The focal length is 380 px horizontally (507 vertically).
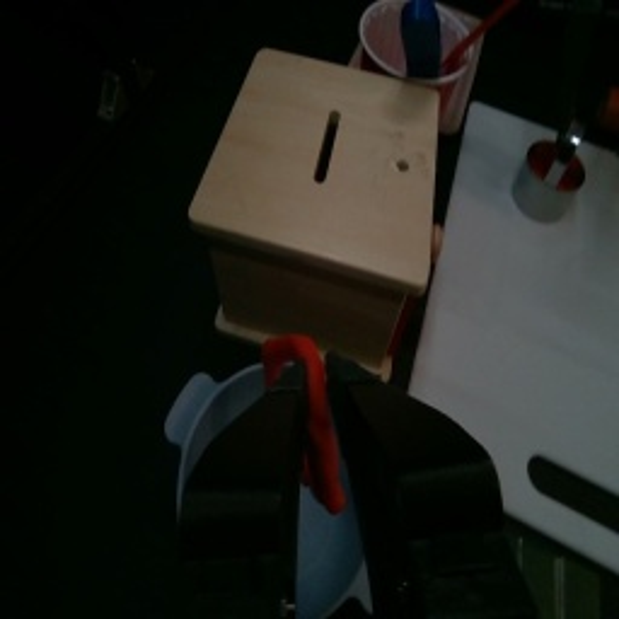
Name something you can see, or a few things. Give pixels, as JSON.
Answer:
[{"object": "dough ring", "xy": [310, 417]}]

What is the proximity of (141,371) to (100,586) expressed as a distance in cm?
11.1

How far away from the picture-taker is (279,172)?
24.4 cm

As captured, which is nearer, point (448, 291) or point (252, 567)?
point (252, 567)

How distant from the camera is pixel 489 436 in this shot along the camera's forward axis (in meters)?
0.28

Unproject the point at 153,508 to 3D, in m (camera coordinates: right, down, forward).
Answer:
(-0.105, 0.100, 0.253)

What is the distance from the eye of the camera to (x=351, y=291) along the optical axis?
24.0 centimetres

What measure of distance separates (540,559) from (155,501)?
260mm

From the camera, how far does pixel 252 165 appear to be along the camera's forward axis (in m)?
0.25

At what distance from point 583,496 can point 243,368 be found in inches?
10.14

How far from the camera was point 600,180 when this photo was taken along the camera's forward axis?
1.311 ft

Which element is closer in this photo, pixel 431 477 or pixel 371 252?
pixel 431 477

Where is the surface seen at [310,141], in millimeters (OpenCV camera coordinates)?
(1, -86, 257)

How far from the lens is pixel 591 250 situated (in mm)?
360

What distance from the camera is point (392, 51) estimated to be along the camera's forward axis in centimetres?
33.9

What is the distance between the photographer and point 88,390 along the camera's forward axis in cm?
28.5

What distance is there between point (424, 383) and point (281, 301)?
0.12 m

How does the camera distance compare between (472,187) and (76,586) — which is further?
(472,187)
